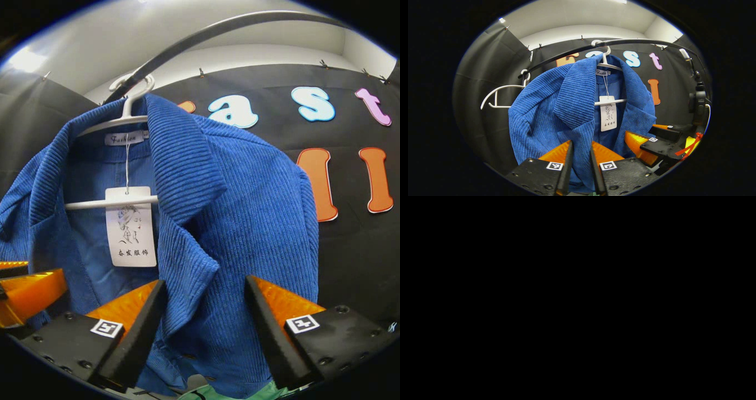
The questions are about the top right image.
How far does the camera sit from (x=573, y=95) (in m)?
0.125

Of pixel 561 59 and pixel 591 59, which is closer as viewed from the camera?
pixel 591 59

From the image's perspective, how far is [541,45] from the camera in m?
0.906

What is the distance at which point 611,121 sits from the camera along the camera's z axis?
0.195 metres

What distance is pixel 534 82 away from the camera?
0.124 meters

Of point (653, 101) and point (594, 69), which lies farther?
point (653, 101)

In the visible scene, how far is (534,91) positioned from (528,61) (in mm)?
1039

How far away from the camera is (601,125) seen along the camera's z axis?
0.604 ft

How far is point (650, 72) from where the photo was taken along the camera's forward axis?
67.0cm

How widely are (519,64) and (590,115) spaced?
94.8 cm

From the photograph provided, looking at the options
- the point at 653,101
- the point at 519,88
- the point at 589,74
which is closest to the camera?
the point at 589,74

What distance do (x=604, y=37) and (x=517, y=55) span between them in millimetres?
1029

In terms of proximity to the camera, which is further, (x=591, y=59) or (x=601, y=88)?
(x=601, y=88)

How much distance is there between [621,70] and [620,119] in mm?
142

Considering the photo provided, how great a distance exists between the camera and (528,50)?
2.675ft

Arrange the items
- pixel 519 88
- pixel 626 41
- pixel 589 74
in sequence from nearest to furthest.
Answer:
pixel 589 74
pixel 626 41
pixel 519 88

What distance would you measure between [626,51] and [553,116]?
1.008 m

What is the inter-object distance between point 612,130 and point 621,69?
0.180m

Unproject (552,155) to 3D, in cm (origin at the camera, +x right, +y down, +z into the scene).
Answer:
(-3.4, 7.4, 7.8)

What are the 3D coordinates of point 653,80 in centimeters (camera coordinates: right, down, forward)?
(75.9, -22.2, 65.7)

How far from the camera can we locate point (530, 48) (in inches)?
34.61

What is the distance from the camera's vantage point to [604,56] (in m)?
0.182

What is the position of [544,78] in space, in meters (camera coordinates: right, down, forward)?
(-0.062, -0.039, 0.132)
